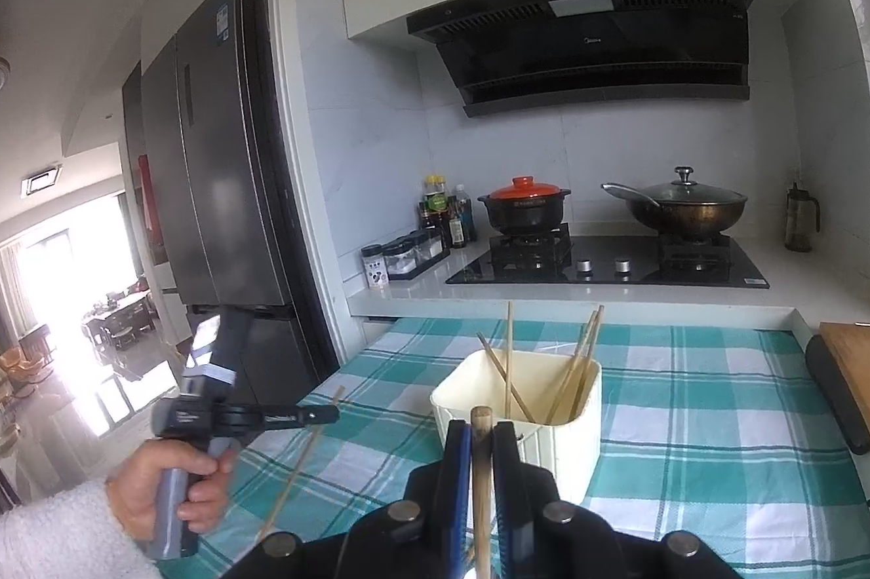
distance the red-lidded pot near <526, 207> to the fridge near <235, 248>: 87.0 centimetres
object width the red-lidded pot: 20.6 centimetres
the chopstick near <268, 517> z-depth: 42.3 centimetres
